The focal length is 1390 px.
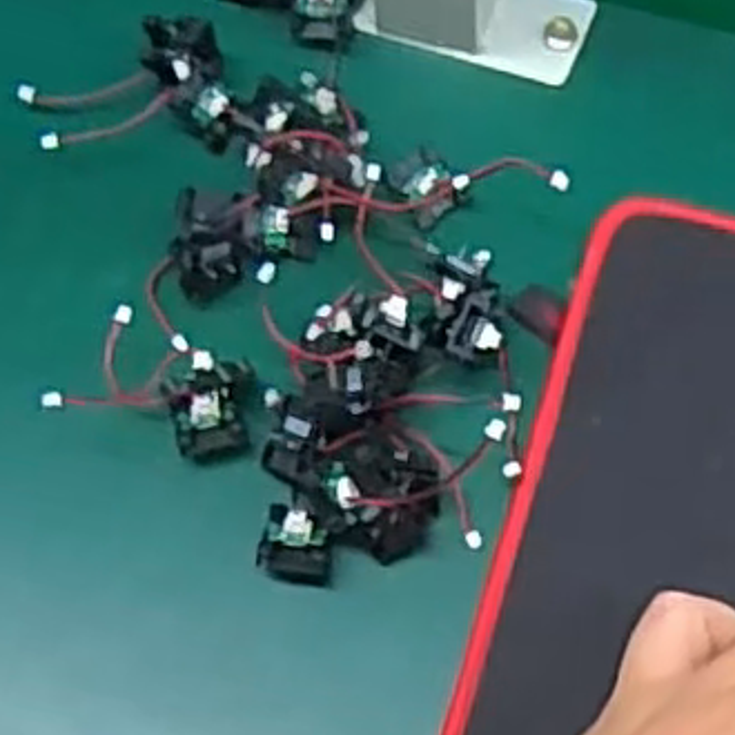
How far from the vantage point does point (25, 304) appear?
0.458 m

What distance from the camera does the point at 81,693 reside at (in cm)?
40.5

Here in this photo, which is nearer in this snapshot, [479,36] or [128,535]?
[128,535]

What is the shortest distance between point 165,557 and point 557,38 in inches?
8.64

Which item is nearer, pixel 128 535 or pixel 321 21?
pixel 128 535

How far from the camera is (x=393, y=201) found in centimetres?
44.7

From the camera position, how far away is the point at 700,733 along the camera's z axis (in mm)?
325

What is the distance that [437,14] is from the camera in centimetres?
46.1

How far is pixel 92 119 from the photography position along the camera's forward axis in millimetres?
477

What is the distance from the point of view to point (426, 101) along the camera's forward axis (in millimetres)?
477

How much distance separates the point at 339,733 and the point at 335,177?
0.172m

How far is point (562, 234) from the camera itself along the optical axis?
450mm

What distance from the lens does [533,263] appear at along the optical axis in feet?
1.463

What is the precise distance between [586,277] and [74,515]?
0.175 meters

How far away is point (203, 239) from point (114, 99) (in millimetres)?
74

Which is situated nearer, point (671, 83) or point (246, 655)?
point (246, 655)

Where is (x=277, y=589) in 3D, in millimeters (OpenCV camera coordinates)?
(-27, 66, 413)

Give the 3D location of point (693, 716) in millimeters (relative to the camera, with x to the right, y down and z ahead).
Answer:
(80, 86, 333)

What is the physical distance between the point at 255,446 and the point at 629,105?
0.175 m

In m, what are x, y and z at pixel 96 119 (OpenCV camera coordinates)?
(-0.090, -0.082, 0.478)
